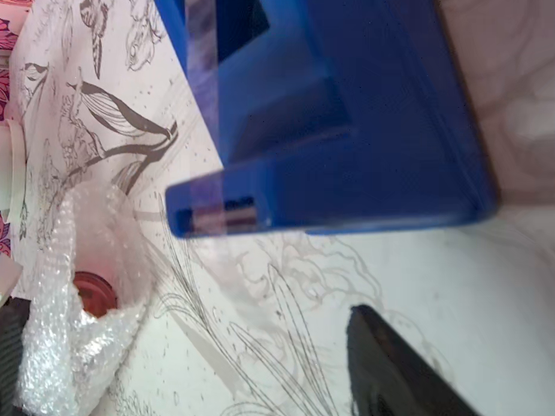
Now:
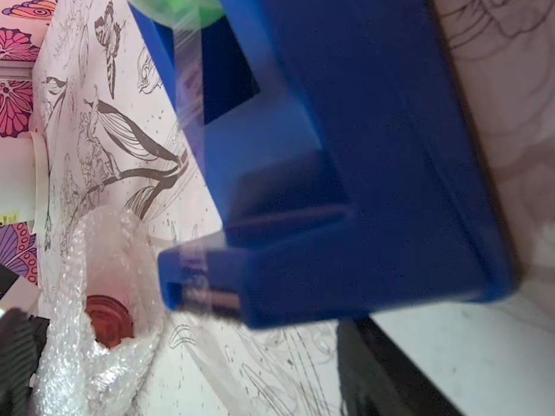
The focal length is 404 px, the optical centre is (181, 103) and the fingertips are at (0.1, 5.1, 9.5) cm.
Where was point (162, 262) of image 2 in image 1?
[171, 196]
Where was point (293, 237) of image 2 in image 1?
[302, 151]
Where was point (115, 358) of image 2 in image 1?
[102, 328]
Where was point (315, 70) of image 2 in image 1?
[323, 3]
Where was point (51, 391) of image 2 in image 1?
[34, 365]
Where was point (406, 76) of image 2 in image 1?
[401, 20]
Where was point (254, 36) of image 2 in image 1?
out of view
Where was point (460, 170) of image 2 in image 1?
[448, 103]
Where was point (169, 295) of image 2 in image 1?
[176, 228]
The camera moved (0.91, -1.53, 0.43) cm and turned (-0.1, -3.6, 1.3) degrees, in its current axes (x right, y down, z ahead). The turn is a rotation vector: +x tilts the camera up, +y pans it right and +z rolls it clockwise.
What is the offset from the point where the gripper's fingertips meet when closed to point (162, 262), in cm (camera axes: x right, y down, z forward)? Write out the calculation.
Match in image 1: (171, 196)
Lens distortion: small
Without the rotation = (171, 196) rotated by (0.1, 3.6, -1.3) degrees = (198, 195)
Disparity in y = 195 - 262 = -67 px
Pixels from centre = 195 - 103 = 92 px
Depth = (focal length × move down - pixels from centre × move ahead) / disparity = (404 × (-1.53) - 92 × 0.43) / (-67) = (-618.12 - 39.56) / (-67) = -657.68 / (-67) = 9.8 cm
Right of the camera ≈ -0.5 cm
Down from the camera ≈ 3.6 cm
From the fingertips = (right, down, depth) - fingertips = (-0.5, 3.6, 9.8) - (0.1, 5.1, 9.5) = (-0.6, -1.5, 0.3) cm
Between the fingers? maybe
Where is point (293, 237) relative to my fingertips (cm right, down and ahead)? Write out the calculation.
Match in image 1: (302, 151)
Lens distortion: small
Without the rotation = (302, 151) rotated by (0.1, 3.6, -1.3) degrees = (331, 148)
Disparity in y = 148 - 237 = -89 px
Pixels from centre = 148 - 103 = 45 px
Depth = (focal length × move down - pixels from centre × move ahead) / disparity = (404 × (-1.53) - 45 × 0.43) / (-89) = (-618.12 - 19.35) / (-89) = -637.47 / (-89) = 7.2 cm
Right of the camera ≈ 2.0 cm
Down from the camera ≈ 2.2 cm
From the fingertips = (right, down, depth) - fingertips = (2.0, 2.2, 7.2) - (0.1, 5.1, 9.5) = (1.9, -2.9, -2.3) cm
Between the fingers? no
